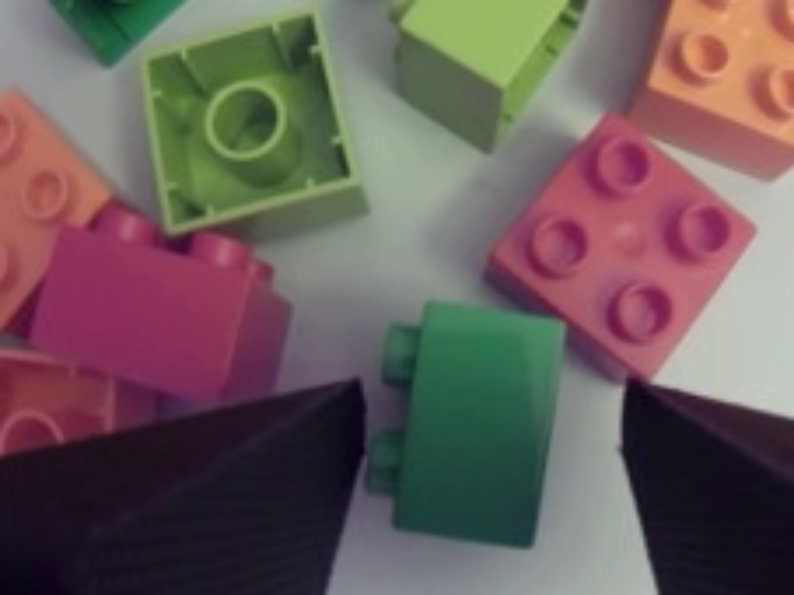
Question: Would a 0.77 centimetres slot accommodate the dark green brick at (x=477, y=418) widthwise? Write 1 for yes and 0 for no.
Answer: 0

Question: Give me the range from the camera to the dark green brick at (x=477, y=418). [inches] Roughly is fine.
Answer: Approx. 4 inches.

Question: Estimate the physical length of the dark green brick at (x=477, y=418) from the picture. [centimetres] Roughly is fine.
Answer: Approx. 3 centimetres.

